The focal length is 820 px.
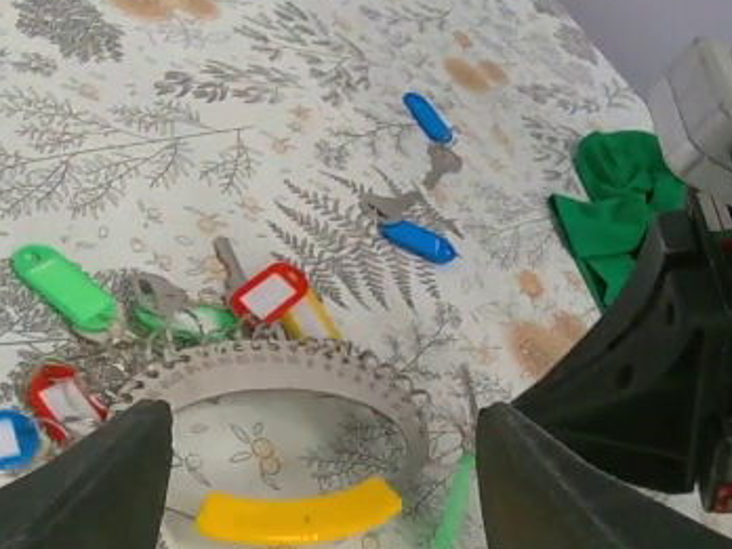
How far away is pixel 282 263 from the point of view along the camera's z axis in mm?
389

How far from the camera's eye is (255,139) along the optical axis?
0.457m

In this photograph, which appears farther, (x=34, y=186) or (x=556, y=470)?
(x=34, y=186)

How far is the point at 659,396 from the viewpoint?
0.900 ft

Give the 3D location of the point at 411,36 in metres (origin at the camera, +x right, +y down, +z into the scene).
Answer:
(0.034, -0.181, 0.637)

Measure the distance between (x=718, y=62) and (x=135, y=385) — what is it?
222mm

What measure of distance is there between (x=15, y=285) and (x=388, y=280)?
0.629 ft

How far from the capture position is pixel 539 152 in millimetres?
623

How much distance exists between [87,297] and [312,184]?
168 millimetres

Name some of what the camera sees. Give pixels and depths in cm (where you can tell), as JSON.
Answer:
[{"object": "keyring", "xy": [272, 369]}, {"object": "red-tagged key", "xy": [53, 394], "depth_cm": 29.0}]

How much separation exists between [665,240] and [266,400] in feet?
0.569

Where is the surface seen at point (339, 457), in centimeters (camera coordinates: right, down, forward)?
(-1.2, 7.9, 34.8)

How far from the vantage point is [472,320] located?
45.2 centimetres

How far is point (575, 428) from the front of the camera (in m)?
0.299

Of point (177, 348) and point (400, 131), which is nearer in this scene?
point (177, 348)

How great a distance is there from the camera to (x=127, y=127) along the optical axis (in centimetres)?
41.1

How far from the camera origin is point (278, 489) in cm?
32.2

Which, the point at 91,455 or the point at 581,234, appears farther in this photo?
the point at 581,234
